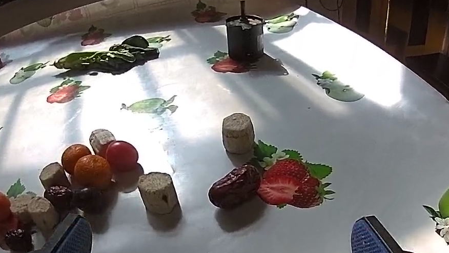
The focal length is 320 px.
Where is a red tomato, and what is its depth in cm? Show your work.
Position in the image: (121, 154)
Opposite edges: (104, 156), (138, 156)
Size in the image = 138 - 104 = 34 px
True size ≈ 3.3 cm
Distance = focal length * true size / size in the image = 320 * 3.3 / 34 = 31.1 cm
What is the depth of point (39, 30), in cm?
68.0
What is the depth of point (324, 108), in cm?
35.7
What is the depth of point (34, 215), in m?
0.227
